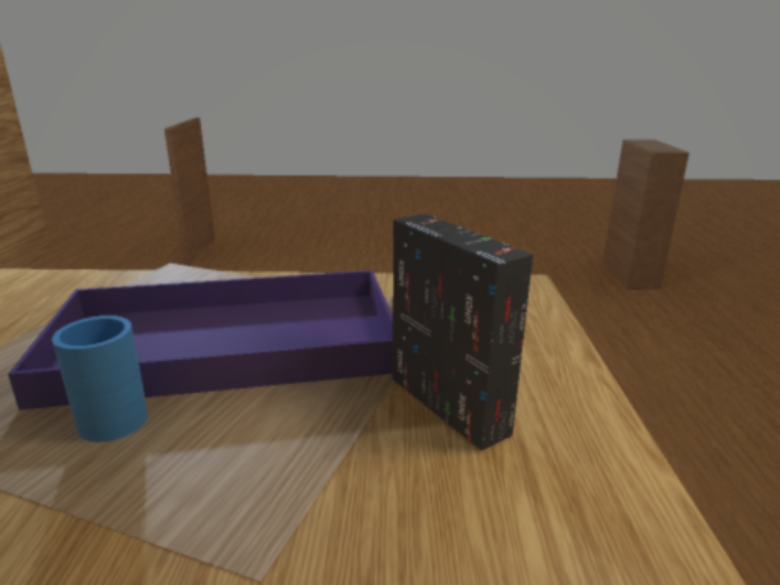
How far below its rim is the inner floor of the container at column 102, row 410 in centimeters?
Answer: 8.5
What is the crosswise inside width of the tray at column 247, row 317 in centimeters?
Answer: 18.1
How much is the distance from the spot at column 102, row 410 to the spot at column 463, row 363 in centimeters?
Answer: 29.2
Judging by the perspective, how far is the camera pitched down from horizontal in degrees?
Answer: 24
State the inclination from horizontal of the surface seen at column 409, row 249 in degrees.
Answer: 90
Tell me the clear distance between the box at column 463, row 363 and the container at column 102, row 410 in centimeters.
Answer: 22.3
